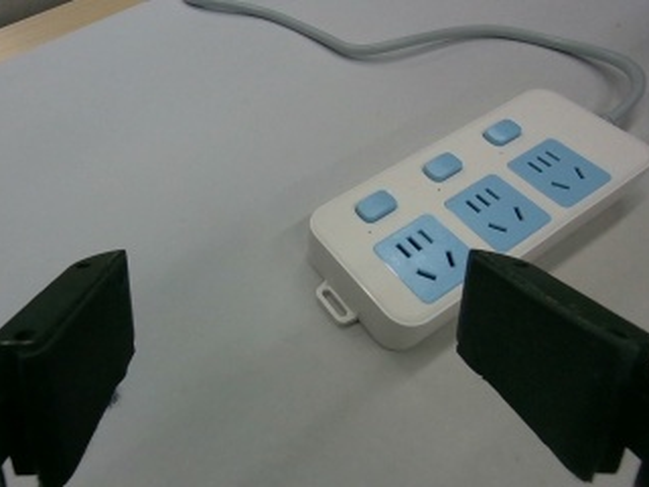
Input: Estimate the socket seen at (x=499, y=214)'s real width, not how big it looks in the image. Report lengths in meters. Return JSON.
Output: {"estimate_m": 0.033}
